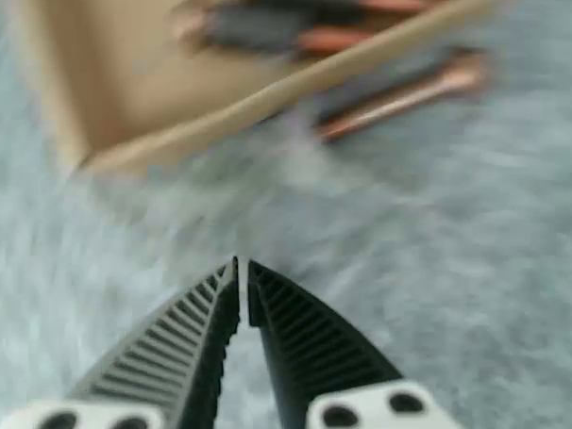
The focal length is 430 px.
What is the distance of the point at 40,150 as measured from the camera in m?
0.177

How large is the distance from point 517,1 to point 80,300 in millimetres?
197

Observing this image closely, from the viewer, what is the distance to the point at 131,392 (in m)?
0.078

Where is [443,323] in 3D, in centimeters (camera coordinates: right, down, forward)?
(5.5, 3.9, 15.1)

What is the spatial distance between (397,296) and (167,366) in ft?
0.307

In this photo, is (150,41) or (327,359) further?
(150,41)

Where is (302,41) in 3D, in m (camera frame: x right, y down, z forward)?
(0.006, -0.061, 0.150)

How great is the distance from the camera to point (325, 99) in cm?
15.3

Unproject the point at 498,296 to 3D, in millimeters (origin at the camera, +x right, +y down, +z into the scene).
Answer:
(73, 28, 146)

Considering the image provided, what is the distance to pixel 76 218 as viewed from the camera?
177mm

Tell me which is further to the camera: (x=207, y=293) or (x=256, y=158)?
(x=256, y=158)

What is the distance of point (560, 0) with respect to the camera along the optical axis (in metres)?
0.132

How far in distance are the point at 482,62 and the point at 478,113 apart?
0.016 m

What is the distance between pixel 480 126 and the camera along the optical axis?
0.464 feet

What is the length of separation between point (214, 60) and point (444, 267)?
11.4 cm

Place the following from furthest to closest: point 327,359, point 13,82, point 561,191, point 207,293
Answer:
point 13,82
point 561,191
point 207,293
point 327,359

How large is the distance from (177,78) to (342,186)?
7.6cm

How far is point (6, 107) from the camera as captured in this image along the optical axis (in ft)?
0.584

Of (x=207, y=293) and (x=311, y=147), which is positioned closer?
(x=207, y=293)

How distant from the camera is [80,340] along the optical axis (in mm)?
182

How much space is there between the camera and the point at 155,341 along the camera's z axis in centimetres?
9.1

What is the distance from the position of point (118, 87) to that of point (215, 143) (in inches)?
1.79

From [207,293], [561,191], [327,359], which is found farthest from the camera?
[561,191]
